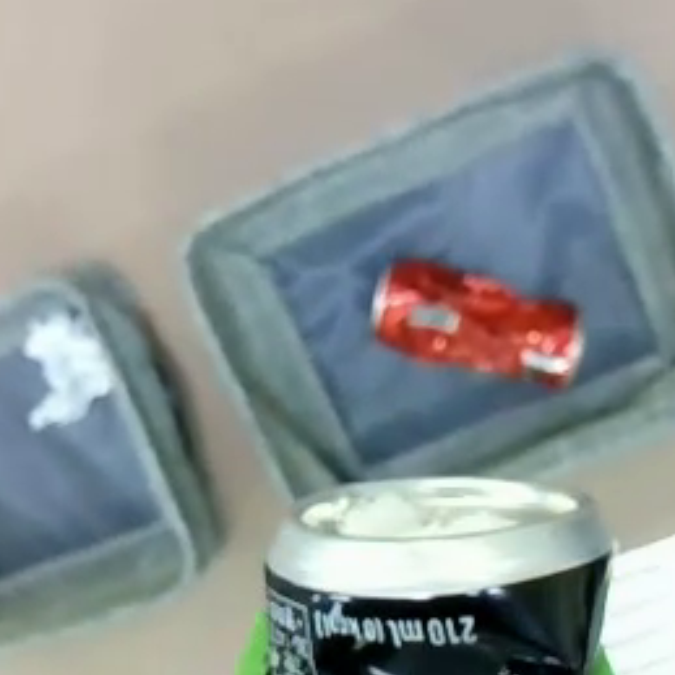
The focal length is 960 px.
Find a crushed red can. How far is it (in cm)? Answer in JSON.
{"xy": [441, 314], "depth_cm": 56.8}
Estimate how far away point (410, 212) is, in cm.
59.5
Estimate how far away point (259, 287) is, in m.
0.61
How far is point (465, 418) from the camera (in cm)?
62.8
